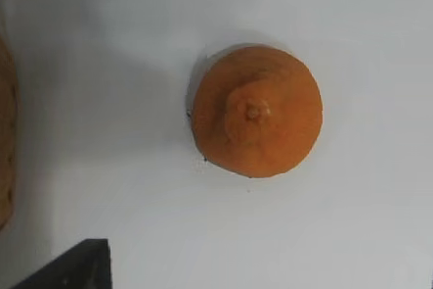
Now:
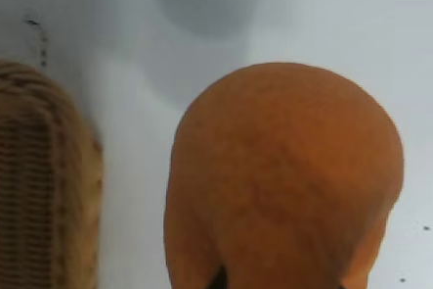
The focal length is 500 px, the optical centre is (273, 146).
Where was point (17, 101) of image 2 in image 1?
out of view
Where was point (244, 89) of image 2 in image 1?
moved
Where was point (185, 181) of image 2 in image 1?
moved
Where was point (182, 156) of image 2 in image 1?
moved
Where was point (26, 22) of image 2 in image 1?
out of view
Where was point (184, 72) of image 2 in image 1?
out of view
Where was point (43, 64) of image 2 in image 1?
out of view
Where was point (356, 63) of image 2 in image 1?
out of view
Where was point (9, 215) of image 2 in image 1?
out of view
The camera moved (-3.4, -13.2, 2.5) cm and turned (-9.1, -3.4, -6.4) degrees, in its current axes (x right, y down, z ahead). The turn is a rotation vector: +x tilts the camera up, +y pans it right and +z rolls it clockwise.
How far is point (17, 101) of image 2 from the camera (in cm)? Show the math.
Same point in image 1: out of view, so can't triangulate
Estimated depth ≈ 27.0 cm
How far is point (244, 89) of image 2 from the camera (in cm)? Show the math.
Same point in image 1: it moved, so can't triangulate
Estimated depth ≈ 12.8 cm
